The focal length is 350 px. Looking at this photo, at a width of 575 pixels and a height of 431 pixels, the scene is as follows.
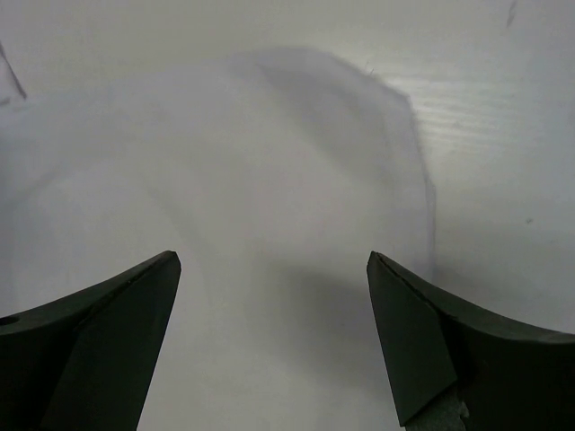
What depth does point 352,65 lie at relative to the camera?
226mm

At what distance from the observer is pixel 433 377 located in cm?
8.4

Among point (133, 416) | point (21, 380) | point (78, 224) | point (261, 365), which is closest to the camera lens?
point (21, 380)

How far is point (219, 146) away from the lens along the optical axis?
266 mm

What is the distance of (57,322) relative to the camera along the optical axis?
0.240 feet

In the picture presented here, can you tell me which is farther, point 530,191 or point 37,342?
point 530,191

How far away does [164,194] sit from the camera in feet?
0.951

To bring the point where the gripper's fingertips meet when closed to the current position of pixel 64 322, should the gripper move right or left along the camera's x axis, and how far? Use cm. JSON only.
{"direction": "left", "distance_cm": 4.1}

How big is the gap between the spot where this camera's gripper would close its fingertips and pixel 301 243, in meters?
0.103

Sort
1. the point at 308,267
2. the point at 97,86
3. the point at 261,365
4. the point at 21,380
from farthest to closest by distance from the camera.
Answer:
the point at 97,86 → the point at 261,365 → the point at 308,267 → the point at 21,380

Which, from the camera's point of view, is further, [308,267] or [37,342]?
[308,267]

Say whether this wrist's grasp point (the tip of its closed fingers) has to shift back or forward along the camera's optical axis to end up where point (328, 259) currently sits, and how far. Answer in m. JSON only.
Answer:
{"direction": "forward", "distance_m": 0.096}

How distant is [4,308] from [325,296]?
1.224 ft

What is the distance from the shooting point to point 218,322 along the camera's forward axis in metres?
0.285

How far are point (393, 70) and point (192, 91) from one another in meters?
0.149

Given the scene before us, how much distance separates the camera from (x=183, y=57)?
26.9 centimetres

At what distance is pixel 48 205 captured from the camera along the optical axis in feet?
1.124

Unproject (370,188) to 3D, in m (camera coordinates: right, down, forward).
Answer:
(0.054, -0.021, 0.230)

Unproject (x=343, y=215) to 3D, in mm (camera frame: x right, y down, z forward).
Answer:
(38, -4, 238)

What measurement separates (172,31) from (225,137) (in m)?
0.095

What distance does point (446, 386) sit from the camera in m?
0.078

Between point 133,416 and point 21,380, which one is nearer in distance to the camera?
point 21,380

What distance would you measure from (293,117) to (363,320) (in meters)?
0.148

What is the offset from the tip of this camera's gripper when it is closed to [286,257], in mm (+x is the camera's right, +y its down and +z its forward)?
(5, 10, 107)

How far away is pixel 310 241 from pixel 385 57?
129 mm

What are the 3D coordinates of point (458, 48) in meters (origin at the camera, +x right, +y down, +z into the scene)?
(0.100, -0.101, 0.204)

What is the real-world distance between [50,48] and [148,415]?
13.82 inches
